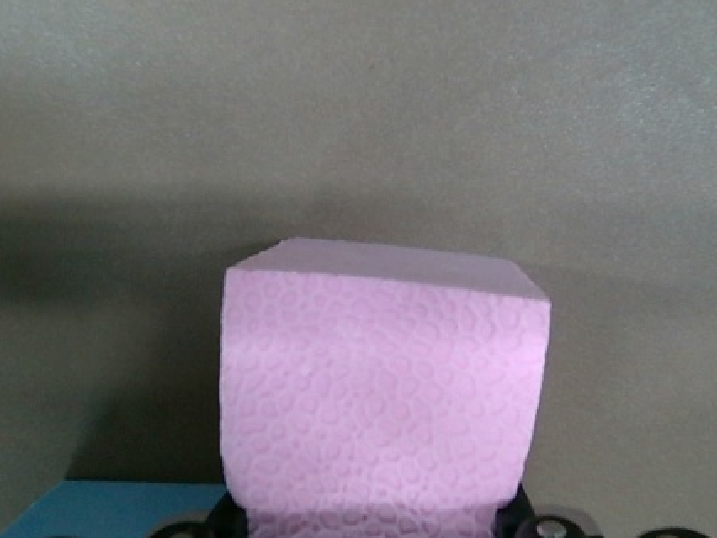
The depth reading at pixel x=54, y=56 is 18.3 centimeters.
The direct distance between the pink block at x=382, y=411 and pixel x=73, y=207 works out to 11.7 centimeters.
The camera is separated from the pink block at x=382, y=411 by 11.9 centimeters.
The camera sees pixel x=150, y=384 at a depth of 19.5 centimeters.
